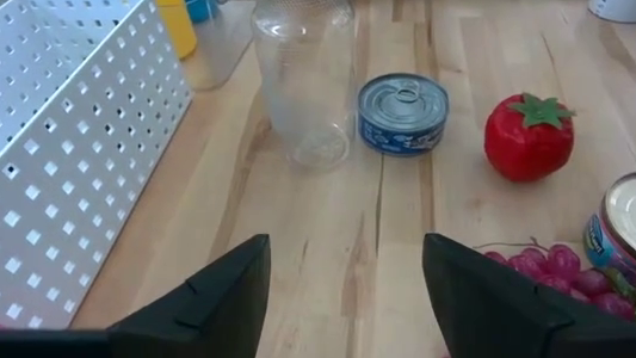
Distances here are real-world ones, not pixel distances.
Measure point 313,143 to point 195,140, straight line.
135 millimeters
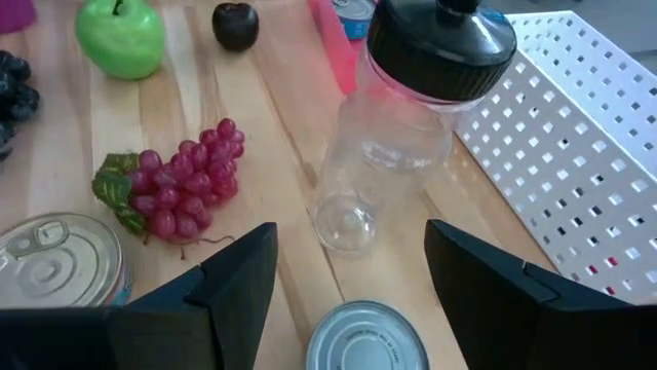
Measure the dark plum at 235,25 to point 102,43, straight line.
141 millimeters
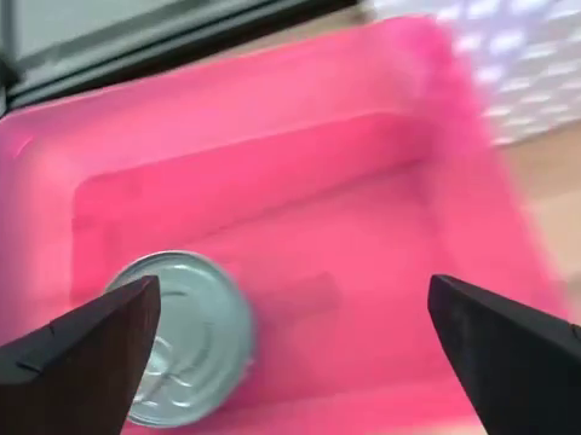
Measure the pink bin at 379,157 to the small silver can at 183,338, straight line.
160 millimeters
